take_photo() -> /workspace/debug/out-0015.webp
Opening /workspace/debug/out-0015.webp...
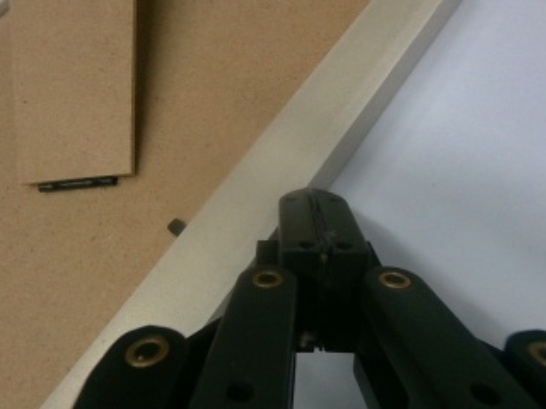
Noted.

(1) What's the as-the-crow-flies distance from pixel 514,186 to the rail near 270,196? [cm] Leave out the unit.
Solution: 8.0
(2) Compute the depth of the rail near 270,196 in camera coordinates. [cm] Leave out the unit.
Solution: 9.3
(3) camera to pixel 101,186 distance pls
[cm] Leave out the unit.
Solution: 12.9
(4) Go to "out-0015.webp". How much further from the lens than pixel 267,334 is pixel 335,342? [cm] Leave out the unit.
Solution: 2.3
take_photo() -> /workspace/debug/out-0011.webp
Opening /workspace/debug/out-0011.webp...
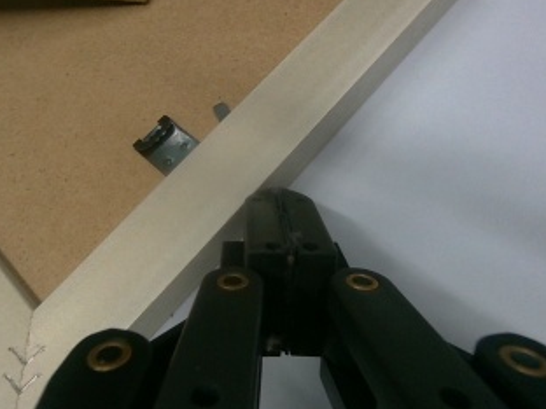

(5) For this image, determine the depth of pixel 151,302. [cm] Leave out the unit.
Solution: 10.2
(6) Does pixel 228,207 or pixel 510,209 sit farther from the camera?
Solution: pixel 510,209
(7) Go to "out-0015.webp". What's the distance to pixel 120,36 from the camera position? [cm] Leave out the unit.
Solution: 12.8
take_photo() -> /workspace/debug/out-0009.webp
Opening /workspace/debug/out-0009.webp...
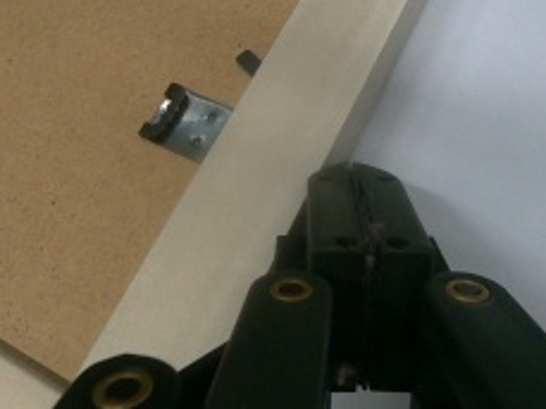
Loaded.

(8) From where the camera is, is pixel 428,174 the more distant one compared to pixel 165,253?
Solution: yep
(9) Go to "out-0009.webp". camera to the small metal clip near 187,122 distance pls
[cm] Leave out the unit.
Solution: 10.5
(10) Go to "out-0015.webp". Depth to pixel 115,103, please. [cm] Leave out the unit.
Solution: 12.6
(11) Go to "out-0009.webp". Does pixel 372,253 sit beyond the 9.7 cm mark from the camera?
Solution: nope
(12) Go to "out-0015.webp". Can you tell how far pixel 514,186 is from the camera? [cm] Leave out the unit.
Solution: 11.6
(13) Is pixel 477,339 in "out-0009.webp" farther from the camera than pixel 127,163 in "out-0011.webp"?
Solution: nope
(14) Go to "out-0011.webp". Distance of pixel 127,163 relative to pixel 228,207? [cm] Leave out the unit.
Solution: 6.2
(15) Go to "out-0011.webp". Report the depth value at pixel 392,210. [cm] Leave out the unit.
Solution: 14.3
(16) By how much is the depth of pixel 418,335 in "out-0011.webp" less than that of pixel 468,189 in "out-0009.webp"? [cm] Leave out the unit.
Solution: 5.5
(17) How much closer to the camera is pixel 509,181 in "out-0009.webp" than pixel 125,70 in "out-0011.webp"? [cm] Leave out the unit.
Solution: 6.0
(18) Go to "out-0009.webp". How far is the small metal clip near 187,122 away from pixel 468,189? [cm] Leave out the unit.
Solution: 6.3
